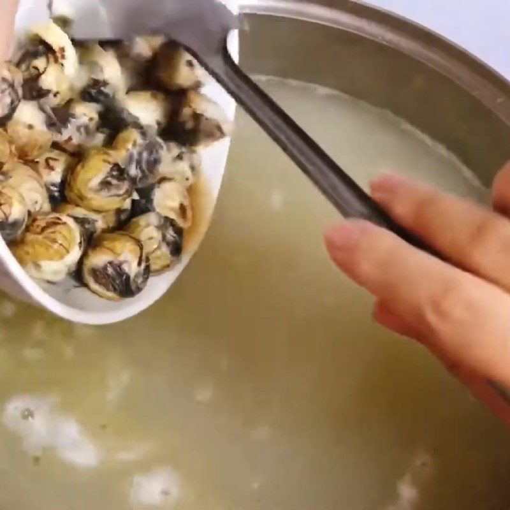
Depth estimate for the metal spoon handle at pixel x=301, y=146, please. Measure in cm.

37.0 centimeters.

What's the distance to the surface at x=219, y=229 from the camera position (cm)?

47.5 centimeters.

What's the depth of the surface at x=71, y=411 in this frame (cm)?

42.7 centimeters.

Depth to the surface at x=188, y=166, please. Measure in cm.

41.9 centimeters.

